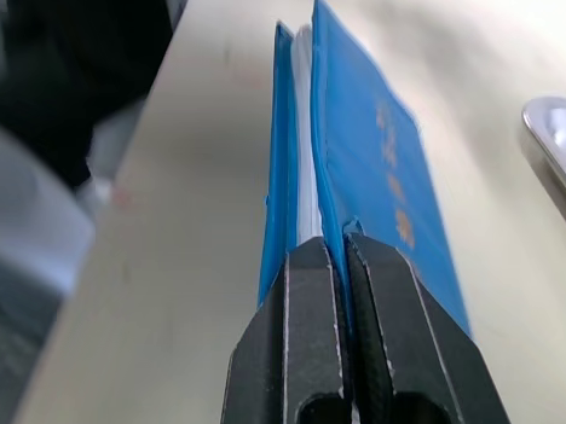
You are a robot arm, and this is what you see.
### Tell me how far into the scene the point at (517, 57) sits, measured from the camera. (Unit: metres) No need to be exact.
~0.38 metres

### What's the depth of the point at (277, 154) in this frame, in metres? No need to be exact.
~0.15 metres

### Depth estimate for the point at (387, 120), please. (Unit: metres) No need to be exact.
~0.20 metres

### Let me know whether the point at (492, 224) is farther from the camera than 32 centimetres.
no

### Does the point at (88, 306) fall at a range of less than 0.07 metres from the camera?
no

